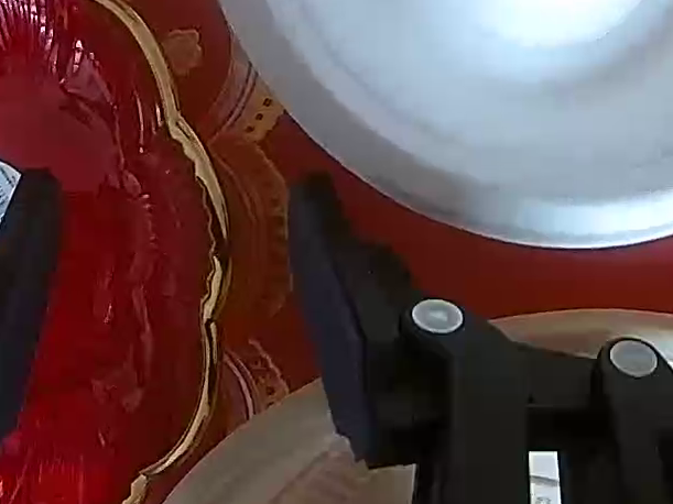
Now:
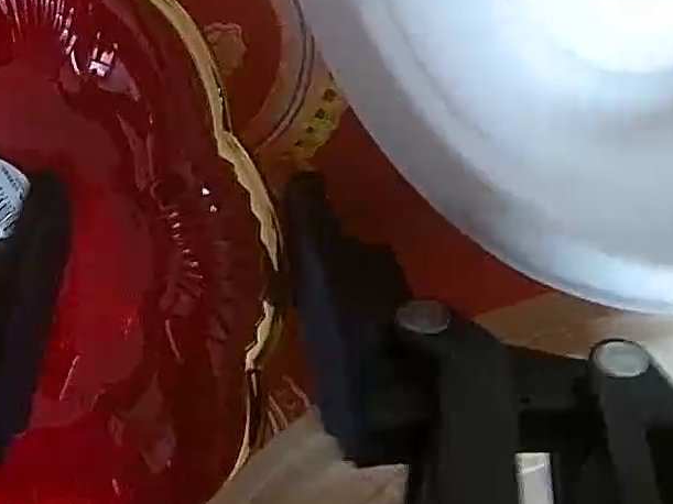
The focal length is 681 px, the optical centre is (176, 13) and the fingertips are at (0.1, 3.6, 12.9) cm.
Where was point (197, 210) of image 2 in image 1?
[160, 192]
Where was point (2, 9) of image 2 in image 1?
out of view
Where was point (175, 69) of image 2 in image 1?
[138, 73]
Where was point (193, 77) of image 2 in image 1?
[151, 78]
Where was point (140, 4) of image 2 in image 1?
[107, 18]
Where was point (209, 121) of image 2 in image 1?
[164, 114]
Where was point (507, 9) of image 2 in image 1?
[427, 0]
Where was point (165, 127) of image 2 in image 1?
[131, 122]
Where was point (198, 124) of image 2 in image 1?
[158, 118]
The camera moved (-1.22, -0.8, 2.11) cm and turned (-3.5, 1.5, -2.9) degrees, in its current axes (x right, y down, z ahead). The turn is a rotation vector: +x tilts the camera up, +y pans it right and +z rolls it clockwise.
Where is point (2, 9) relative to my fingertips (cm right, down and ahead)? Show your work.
In image 1: out of view, so can't triangulate
Estimated depth ≈ 15.1 cm
Right of the camera = (x − centre x) × depth / focal length = (2 − 176) × 15.1 / 681 = -3.9 cm
Down from the camera = (y − centre y) × depth / focal length = (9 − 13) × 15.1 / 681 = -0.1 cm
From the fingertips = (right, down, depth) − fingertips = (-3.9, -0.1, 15.1) − (0.1, 3.6, 12.9) = (-4.0, -3.7, 2.2) cm
Between the fingers? no
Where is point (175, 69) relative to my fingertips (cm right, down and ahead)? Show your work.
In image 1: (138, 73)
Lens distortion: small
With the camera's turn undone = (138, 73) rotated by (3.5, -1.5, 2.9) degrees = (118, 29)
Disparity in x = 118 − 175 = -57 px
Pixels from centre = 118 − 176 = -58 px
Depth = (focal length × move right − pixels from centre × move ahead) / disparity = (681 × (-1.22) − (-58) × 2.11) / (-57) = (-830.82 − (-122.38)) / (-57) = -708.44 / (-57) = 12.4 cm
Right of the camera = (x − centre x) × depth / focal length = (175 − 176) × 12.4 / 681 = 0.0 cm
Down from the camera = (y − centre y) × depth / focal length = (69 − 13) × 12.4 / 681 = 1.0 cm
From the fingertips = (right, down, depth) − fingertips = (0.0, 1.0, 12.4) − (0.1, 3.6, 12.9) = (-0.1, -2.6, -0.5) cm
Between the fingers? no
